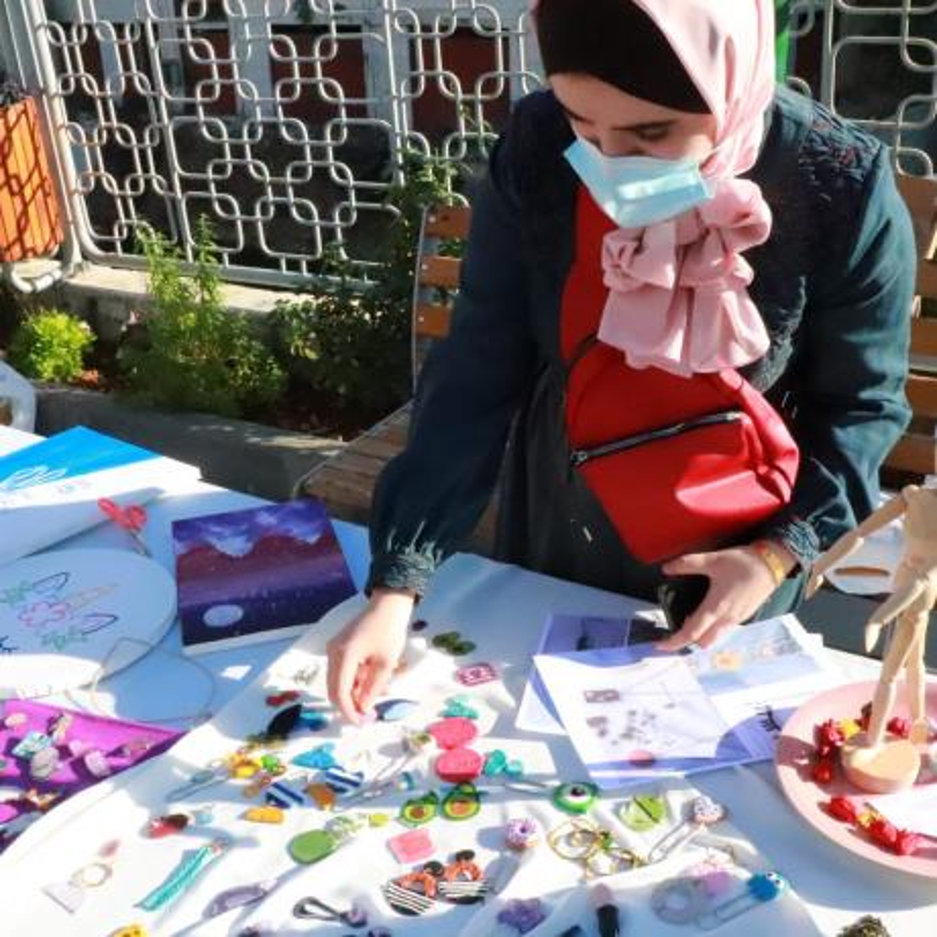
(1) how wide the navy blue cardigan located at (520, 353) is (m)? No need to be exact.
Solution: I'd put it at 0.55 m.
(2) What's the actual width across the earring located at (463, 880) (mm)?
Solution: 37 mm wide.
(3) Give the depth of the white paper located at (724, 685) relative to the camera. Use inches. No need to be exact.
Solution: The camera is 62 in from the white paper located at (724, 685).
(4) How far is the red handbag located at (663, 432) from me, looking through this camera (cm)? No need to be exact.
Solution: Estimated at 160 cm.
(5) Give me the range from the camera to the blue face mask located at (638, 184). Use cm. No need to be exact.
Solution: Close to 144 cm.
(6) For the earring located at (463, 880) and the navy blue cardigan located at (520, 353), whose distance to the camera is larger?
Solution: The navy blue cardigan, by depth.
